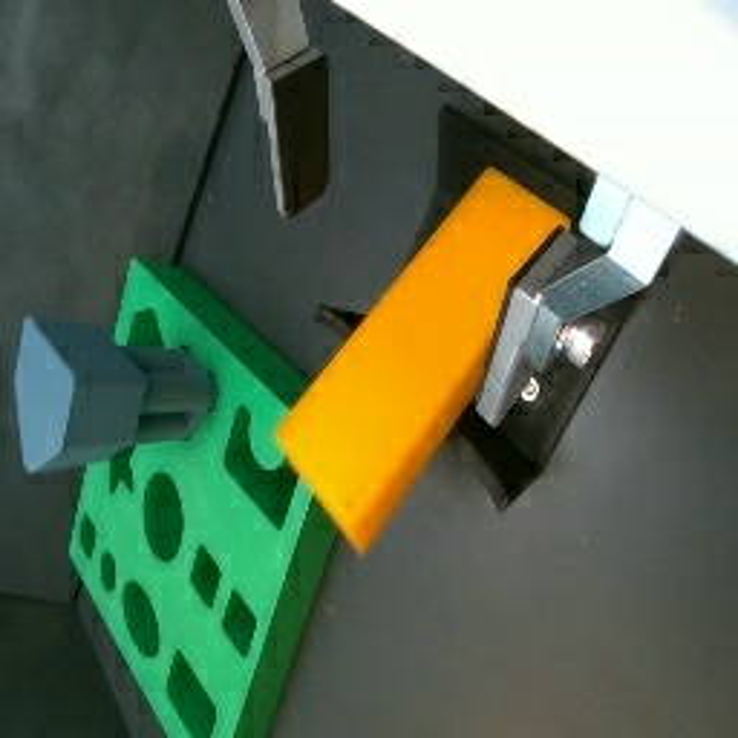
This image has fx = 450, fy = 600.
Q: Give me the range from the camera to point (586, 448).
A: Roughly 23.8 cm
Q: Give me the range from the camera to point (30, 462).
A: Roughly 25.2 cm
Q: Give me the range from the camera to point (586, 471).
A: Roughly 23.8 cm
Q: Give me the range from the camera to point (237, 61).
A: Roughly 37.4 cm
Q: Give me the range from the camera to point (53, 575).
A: Roughly 49.5 cm
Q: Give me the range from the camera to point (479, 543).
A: Roughly 26.8 cm
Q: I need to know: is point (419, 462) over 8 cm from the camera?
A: Yes
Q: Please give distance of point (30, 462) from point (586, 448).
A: Roughly 30.6 cm
